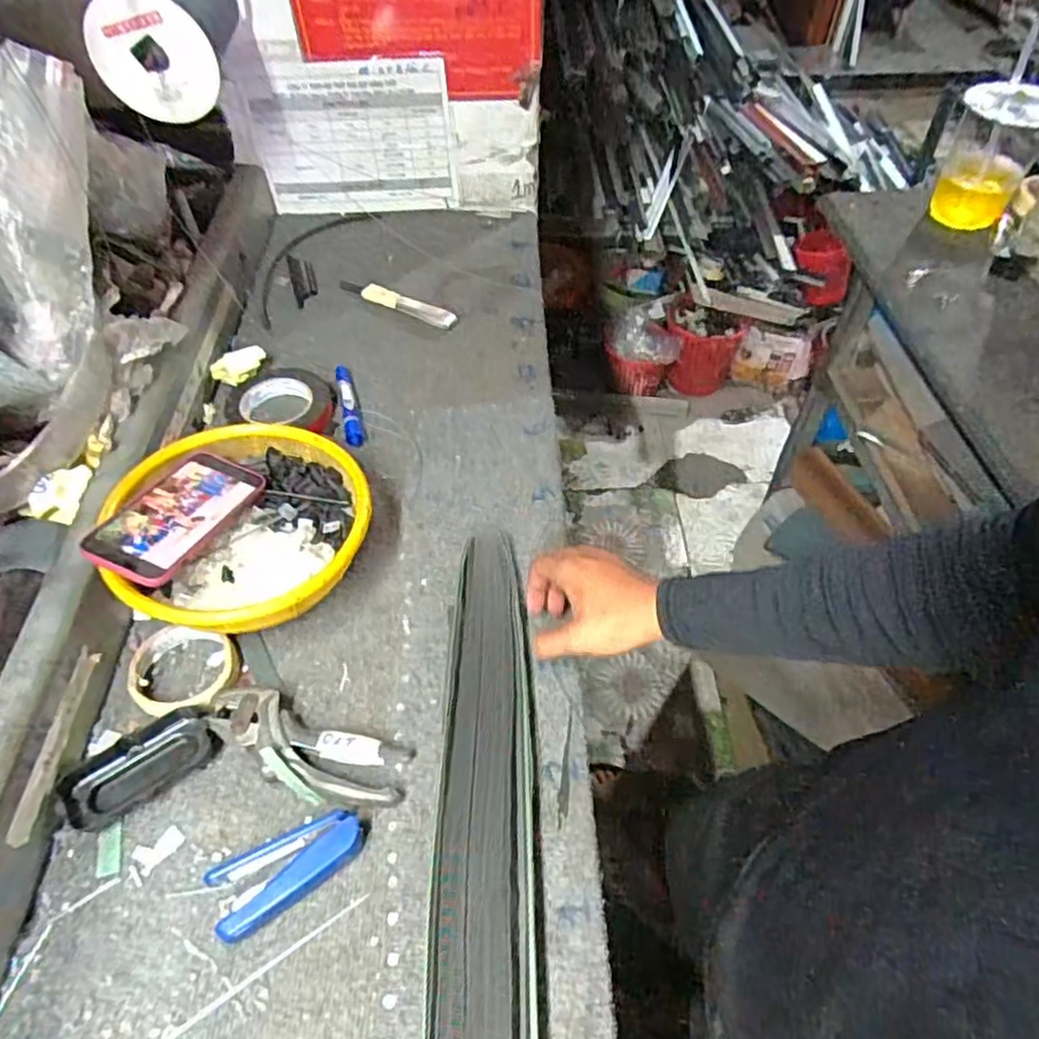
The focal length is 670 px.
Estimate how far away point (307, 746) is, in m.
0.542
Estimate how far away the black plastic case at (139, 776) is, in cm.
54.9
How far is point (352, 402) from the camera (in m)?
0.794
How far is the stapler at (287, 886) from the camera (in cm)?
50.3
